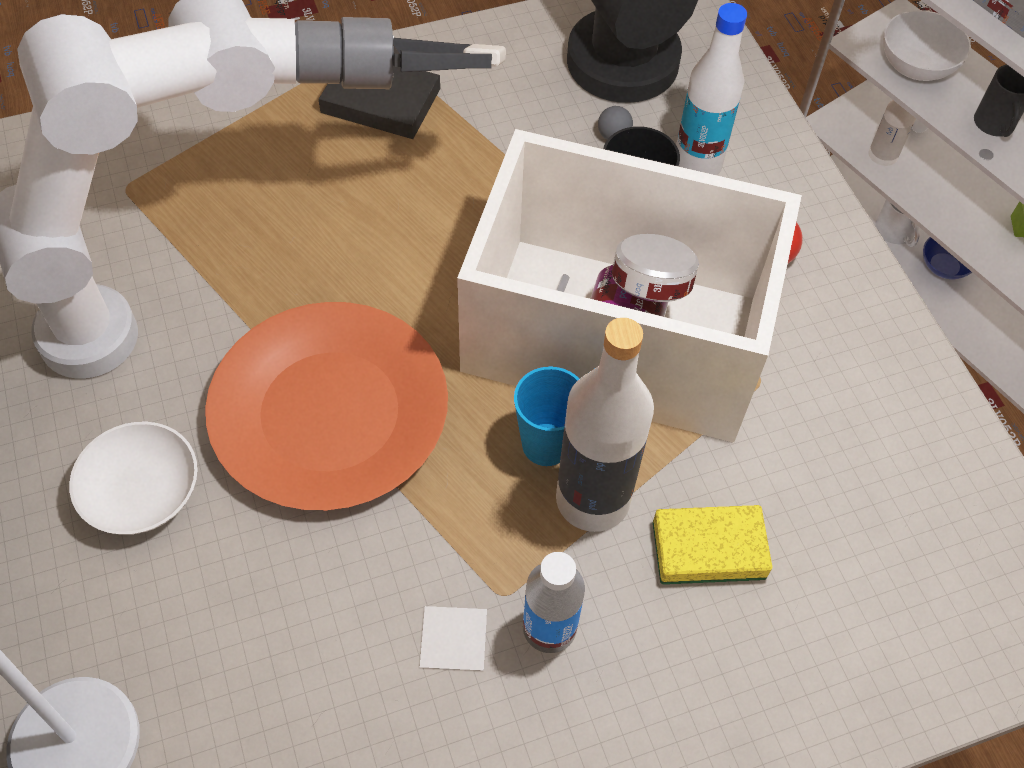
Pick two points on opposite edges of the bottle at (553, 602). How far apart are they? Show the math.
Physical size ~ 4.9 cm
Edge pixels: (525, 599), (581, 605)
Size in the image = sqrt((581 - 525)**2 + (605 - 599)**2) = 56 px
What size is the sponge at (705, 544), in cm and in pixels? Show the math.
Physical size ~ 10.8 cm
Edge pixels: (656, 547), (767, 542)
Size in the image = sqrt((767 - 656)**2 + (547 - 542)**2) = 111 px
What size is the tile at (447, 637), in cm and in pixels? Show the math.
Physical size ~ 5.9 cm
Edge pixels: (422, 636), (484, 640)
Size in the image = sqrt((484 - 422)**2 + (640 - 636)**2) = 62 px
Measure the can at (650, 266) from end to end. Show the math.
Physical size ~ 8.2 cm
Edge pixels: (615, 258), (694, 277)
Size in the image = sqrt((694 - 615)**2 + (277 - 258)**2) = 81 px
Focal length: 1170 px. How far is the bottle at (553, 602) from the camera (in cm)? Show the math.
Depth = focal length * physical size / size in the image = 1170 * 4.9 / 56 = 102.4 cm
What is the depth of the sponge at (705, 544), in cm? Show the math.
Depth = focal length * physical size / size in the image = 1170 * 10.8 / 111 = 113.8 cm
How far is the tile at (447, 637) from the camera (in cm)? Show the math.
Depth = focal length * physical size / size in the image = 1170 * 5.9 / 62 = 111.3 cm
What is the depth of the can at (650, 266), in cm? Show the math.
Depth = focal length * physical size / size in the image = 1170 * 8.2 / 81 = 118.4 cm
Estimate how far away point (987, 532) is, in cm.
117.9
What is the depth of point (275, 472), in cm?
118.4
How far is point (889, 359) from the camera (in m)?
1.284
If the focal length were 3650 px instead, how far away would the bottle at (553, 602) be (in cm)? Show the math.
Depth = focal length * physical size / size in the image = 3650 * 4.9 / 56 = 319.4 cm
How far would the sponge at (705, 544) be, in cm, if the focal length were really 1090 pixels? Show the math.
Depth = focal length * physical size / size in the image = 1090 * 10.8 / 111 = 106.1 cm
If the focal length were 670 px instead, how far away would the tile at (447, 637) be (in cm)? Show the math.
Depth = focal length * physical size / size in the image = 670 * 5.9 / 62 = 63.8 cm
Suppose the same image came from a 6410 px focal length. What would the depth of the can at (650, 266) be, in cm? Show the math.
Depth = focal length * physical size / size in the image = 6410 * 8.2 / 81 = 648.9 cm
